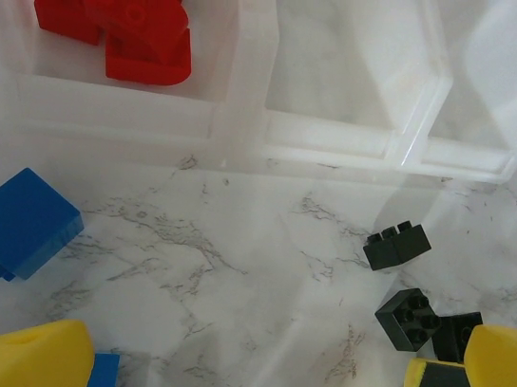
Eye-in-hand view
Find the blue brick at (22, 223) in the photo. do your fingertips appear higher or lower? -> The fingertips are lower in the photo.
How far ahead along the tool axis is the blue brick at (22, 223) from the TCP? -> About 7.3 cm along the axis.
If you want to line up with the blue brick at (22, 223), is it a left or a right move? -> The blue brick at (22, 223)? left.
